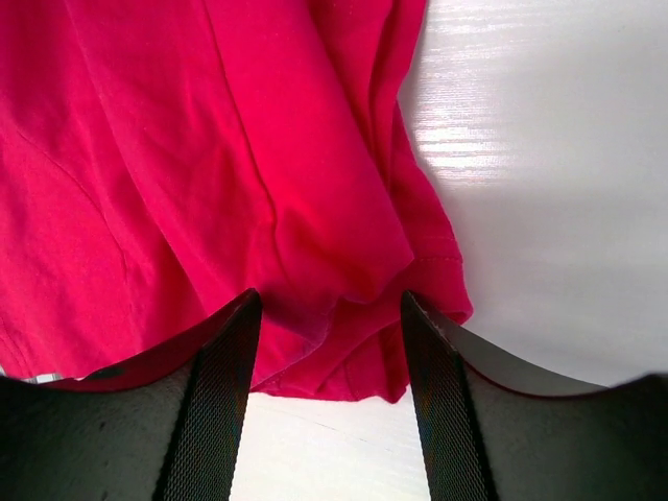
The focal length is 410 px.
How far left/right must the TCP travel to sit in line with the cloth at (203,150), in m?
0.053 m left.
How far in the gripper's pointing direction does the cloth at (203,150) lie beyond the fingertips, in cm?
Roughly 5.9 cm.
